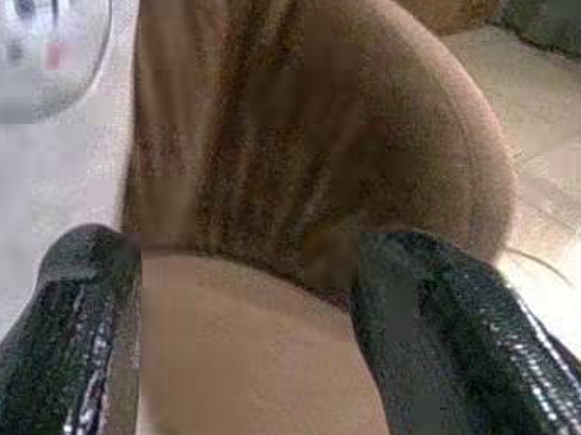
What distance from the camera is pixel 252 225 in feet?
2.361

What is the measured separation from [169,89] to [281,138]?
0.392ft

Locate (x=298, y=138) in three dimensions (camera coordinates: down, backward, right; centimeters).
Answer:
(-7.7, -67.5, 0.6)

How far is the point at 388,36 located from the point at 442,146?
0.366ft

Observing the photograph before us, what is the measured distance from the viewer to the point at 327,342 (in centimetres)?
67.5

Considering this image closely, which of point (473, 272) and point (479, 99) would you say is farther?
point (479, 99)

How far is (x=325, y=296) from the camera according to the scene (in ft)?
2.376

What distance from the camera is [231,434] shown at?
53.6 centimetres

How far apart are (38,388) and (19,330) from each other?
0.44 inches

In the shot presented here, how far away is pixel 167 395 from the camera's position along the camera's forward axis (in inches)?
21.65

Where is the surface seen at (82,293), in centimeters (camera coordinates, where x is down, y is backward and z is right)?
(0.8, -7.4, -2.3)

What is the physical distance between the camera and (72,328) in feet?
0.224

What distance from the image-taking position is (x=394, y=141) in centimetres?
64.8

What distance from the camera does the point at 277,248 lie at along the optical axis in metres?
0.723

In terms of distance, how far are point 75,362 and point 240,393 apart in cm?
52.9

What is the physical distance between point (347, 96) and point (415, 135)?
7.1 centimetres

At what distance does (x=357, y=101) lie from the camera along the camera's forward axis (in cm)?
65.0

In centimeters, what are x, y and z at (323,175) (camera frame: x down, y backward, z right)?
(-4.1, -68.1, 3.1)

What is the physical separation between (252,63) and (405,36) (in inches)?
5.62

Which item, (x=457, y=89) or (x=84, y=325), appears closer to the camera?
(x=84, y=325)

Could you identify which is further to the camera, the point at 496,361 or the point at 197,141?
the point at 197,141
